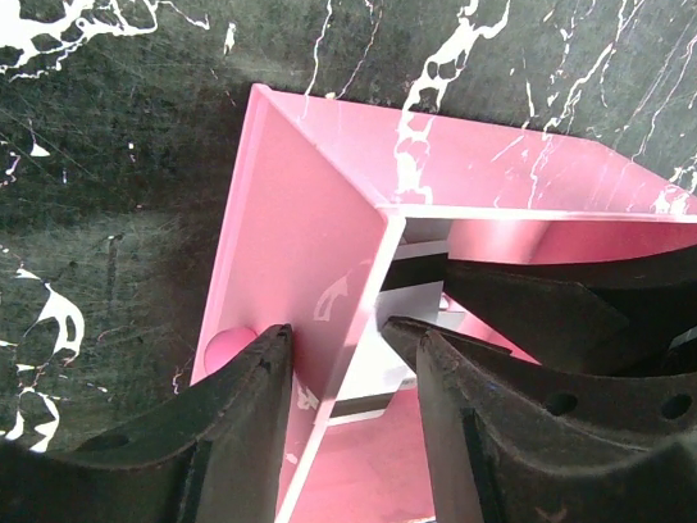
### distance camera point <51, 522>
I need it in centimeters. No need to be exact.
4

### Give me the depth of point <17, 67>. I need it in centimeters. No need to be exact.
13

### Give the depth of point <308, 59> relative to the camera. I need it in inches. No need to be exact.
6

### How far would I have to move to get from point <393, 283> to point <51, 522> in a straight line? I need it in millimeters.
180

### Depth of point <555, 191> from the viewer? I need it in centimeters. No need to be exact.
16

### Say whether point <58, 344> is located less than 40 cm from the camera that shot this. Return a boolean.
true

